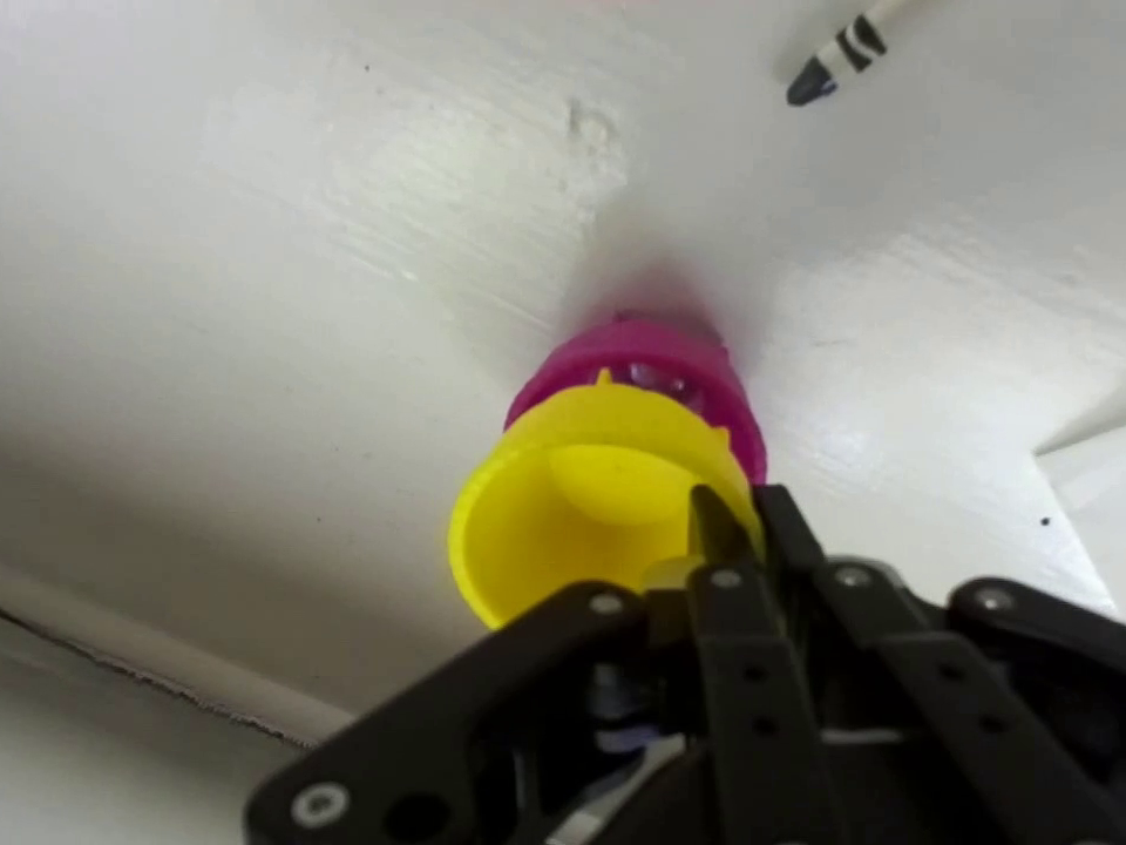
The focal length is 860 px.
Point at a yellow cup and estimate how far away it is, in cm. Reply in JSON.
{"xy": [570, 512], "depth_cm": 18.8}
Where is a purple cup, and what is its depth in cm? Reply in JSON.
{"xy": [659, 356], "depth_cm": 17.5}
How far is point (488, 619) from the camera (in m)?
0.171
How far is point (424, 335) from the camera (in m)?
0.216
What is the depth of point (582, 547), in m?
0.187
